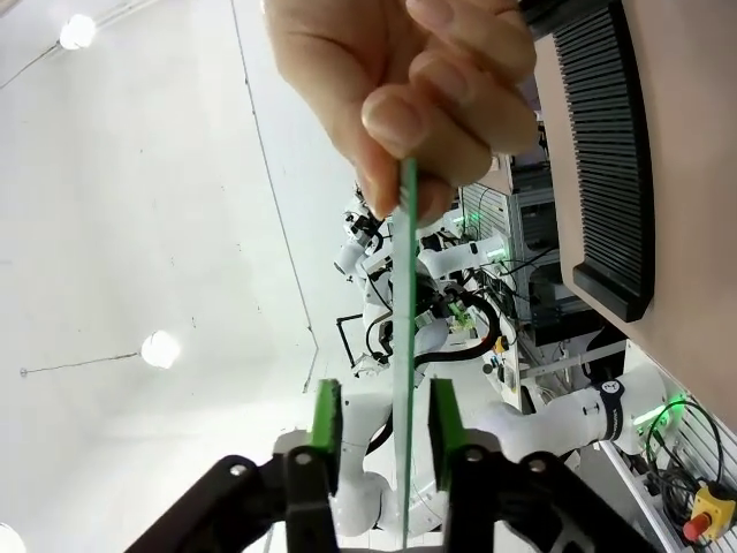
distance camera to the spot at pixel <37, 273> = 423 centimetres
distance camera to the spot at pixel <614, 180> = 49 centimetres
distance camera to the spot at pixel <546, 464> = 10 centimetres
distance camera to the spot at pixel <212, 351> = 548 centimetres
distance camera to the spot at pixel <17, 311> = 365 centimetres
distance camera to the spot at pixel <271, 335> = 551 centimetres
